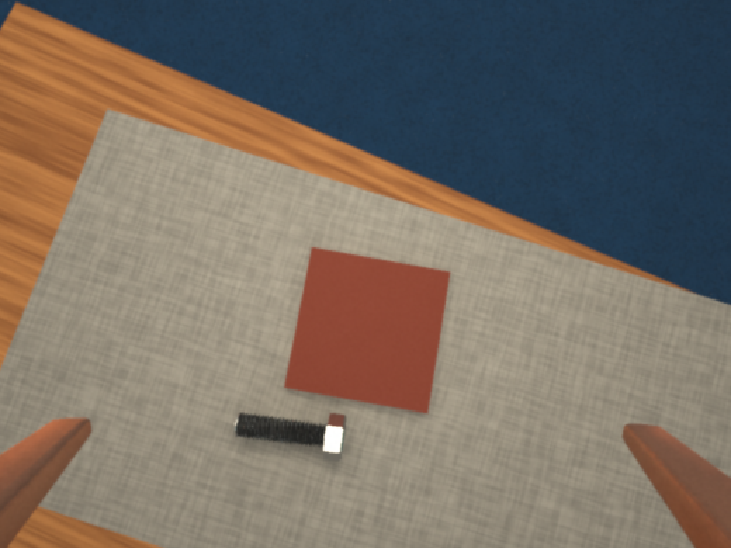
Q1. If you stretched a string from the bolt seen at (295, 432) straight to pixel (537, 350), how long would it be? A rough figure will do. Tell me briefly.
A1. The distance is about 17 centimeters.

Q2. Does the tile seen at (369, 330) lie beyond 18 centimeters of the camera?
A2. yes

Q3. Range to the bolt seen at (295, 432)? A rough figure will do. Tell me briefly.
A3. About 36 centimeters.

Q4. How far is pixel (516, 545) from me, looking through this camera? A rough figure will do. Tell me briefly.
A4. Looks like 36 centimeters.

